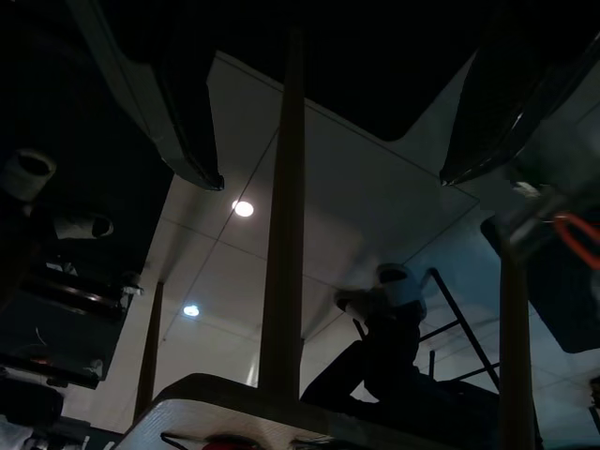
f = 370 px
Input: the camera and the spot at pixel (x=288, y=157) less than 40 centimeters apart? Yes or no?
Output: no
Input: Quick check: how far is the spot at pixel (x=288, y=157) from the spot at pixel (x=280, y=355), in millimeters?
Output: approximately 301 millimeters
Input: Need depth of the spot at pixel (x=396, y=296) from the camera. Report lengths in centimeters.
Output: approximately 126.2 centimeters
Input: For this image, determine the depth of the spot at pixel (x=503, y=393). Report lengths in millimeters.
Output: approximately 659 millimeters
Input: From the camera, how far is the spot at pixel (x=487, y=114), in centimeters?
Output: approximately 8.5 centimeters
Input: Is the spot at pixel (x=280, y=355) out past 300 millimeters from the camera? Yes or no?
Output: yes
